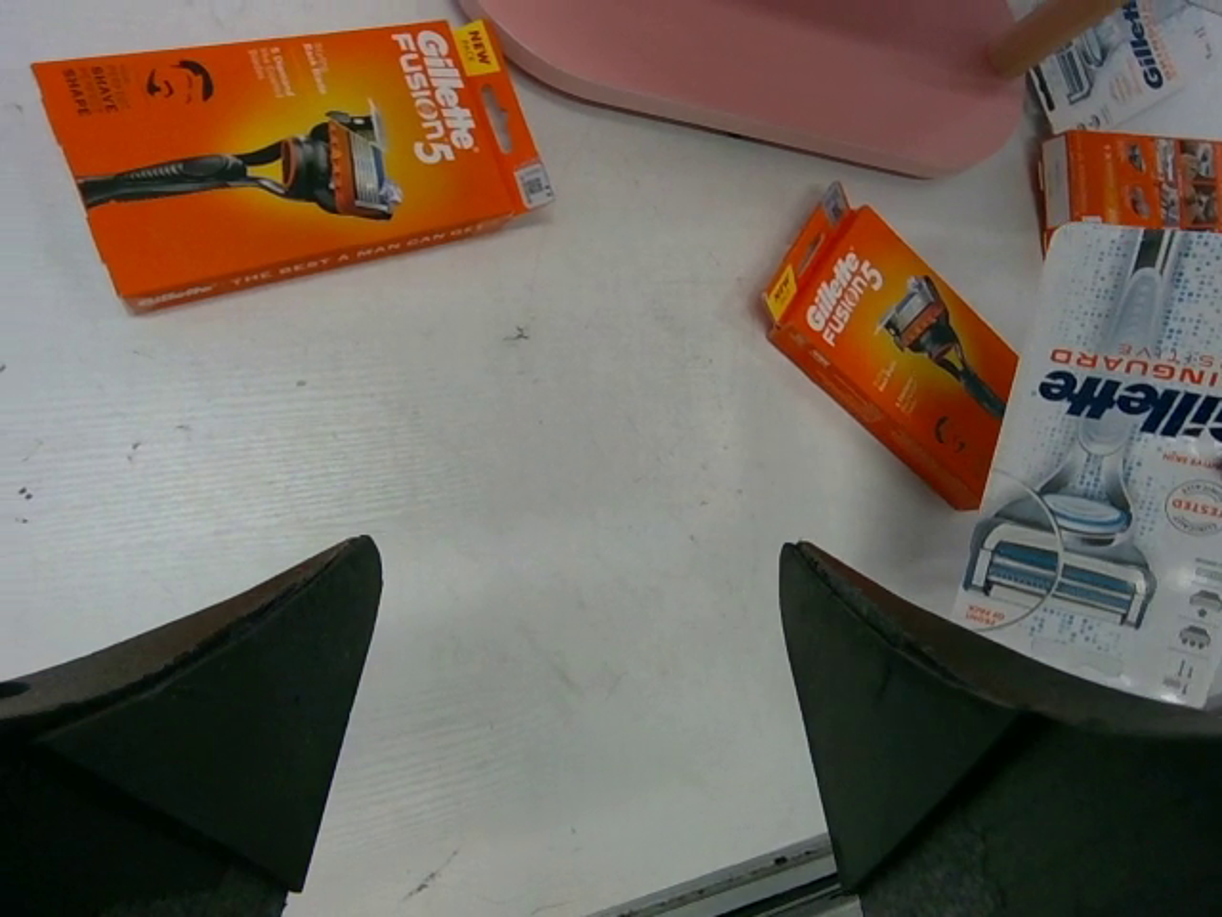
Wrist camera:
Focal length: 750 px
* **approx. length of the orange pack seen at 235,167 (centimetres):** 19.4
